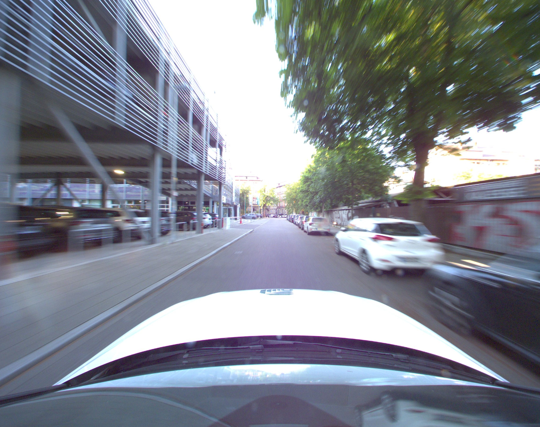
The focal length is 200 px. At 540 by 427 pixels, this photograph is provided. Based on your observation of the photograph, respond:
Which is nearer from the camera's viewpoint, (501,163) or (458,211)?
(458,211)

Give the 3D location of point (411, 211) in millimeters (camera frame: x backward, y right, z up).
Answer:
(-8866, 6048, 34)

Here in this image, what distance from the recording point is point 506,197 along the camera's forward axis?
607cm

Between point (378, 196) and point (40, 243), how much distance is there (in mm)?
18209

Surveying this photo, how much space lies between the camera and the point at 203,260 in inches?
262

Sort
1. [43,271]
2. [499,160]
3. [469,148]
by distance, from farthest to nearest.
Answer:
[499,160] > [469,148] > [43,271]

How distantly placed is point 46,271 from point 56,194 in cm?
3603

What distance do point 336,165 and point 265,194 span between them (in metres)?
60.6

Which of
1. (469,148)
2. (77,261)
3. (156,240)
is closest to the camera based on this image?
(77,261)

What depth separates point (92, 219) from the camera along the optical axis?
734 cm

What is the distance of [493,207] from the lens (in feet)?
21.2

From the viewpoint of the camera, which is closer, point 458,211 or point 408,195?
point 458,211

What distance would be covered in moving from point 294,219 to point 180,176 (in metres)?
19.4

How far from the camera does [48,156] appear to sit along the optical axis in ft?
48.0

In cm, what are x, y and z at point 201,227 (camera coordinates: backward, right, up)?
(-1445, -519, -109)

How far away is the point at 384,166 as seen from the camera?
14658 mm

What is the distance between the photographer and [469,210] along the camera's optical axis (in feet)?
23.7

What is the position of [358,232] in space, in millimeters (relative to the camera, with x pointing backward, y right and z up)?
(-5988, 2512, -581)

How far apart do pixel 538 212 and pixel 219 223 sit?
1887 cm

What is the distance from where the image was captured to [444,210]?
8323 mm

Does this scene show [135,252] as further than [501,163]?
No

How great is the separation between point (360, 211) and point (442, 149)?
8.29 metres

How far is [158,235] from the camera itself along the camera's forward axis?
9319 mm
